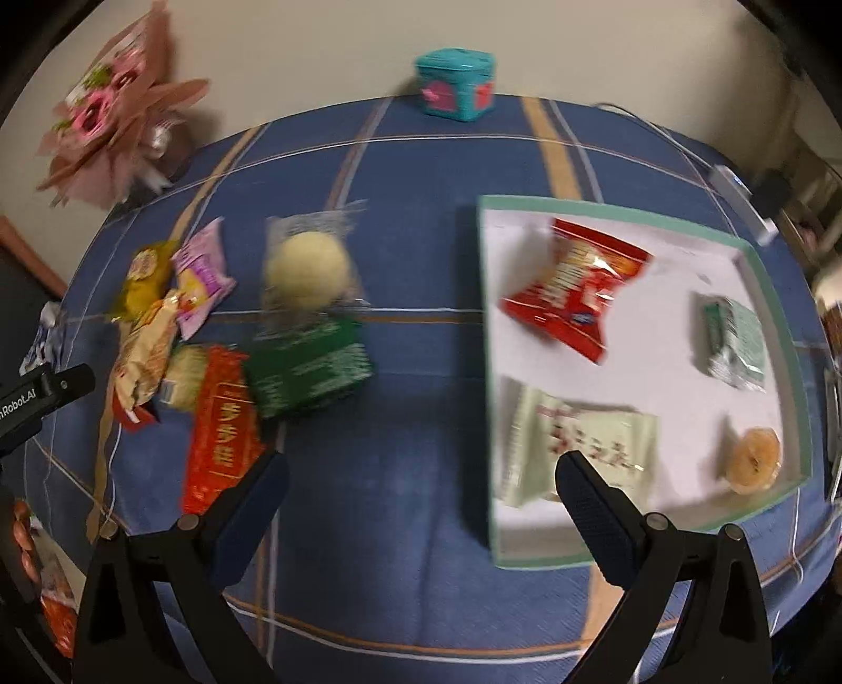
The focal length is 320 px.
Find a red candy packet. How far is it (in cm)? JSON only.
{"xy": [565, 305], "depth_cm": 16.1}
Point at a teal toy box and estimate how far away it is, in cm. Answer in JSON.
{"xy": [469, 98], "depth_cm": 27.4}
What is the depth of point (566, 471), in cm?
9.5
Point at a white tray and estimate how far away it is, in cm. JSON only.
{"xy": [653, 329], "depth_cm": 18.4}
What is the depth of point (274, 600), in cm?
14.4
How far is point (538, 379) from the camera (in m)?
0.182
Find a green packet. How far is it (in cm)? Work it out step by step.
Location: (299, 371)
Edge pixels: (296, 331), (320, 406)
Span in pixels = sqrt((320 - 296)^2 + (406 - 331)^2) = 79 px
Real span: about 4.5 cm
Distance from the camera = focal length * real span / span in pixels = 320 * 4.5 / 79 = 18.2 cm
